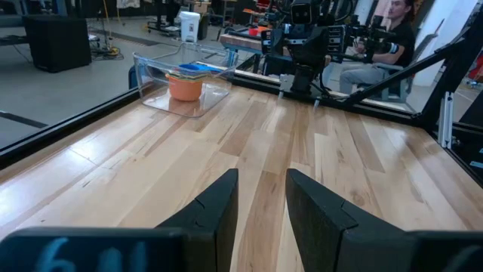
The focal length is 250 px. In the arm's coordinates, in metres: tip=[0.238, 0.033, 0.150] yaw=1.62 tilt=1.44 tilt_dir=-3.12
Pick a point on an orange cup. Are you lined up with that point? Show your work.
Orange cup: at (185, 89)
Going straight down, the gripper lands: below the image
Gap right in the image ~ -0.119 m
Gap up in the image ~ 0.420 m
Image right, in the arm's axes = (cos(yaw), sin(yaw)) = (cos(1.62), sin(1.62)) = (-0.049, 0.999)
Image up, in the arm's axes = (-sin(yaw), cos(yaw)) = (-0.999, -0.049)
Move = gap right * image right + gap up * image up = -0.119 * (-0.049, 0.999) + 0.420 * (-0.999, -0.049) = (-0.414, -0.139) m
New position = tip + move = (0.238, 0.033) + (-0.414, -0.139) = (-0.176, -0.106) m
Length of the move = sqrt((-0.414)**2 + (-0.139)**2) = 0.437 m
Lined up (within 0.02 m)? 0.437 >= 0.02, so no
